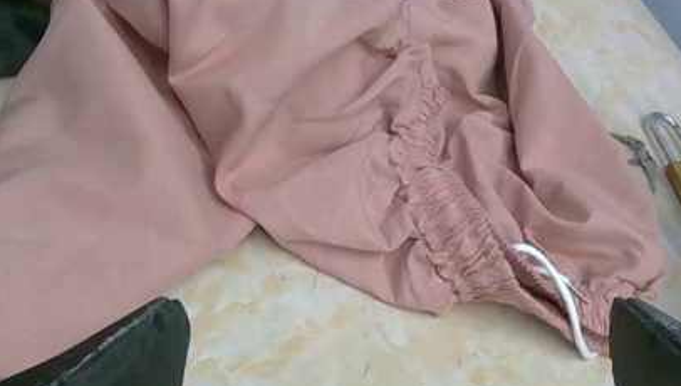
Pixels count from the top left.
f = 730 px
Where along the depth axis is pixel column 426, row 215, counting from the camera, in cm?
~41.0 cm

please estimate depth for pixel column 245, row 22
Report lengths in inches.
~15.1 in

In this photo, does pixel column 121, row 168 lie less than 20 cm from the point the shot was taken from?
nope

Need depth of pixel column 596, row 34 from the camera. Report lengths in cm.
~75.8 cm

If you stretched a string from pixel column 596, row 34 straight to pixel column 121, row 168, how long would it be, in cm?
~57.7 cm

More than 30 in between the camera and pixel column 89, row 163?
nope

